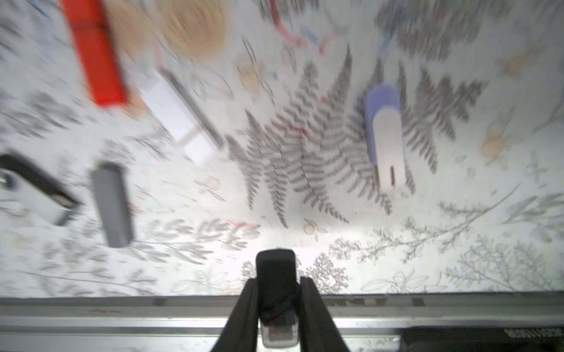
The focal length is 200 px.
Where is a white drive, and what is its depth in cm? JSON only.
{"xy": [176, 113], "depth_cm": 11.6}
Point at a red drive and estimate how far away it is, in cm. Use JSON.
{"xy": [94, 55], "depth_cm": 11.0}
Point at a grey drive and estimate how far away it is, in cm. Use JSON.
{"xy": [112, 204], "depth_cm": 13.4}
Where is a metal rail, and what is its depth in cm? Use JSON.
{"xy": [122, 314], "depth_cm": 16.8}
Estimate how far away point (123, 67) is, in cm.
11.8
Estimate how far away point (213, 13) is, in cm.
11.0
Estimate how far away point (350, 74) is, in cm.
11.6
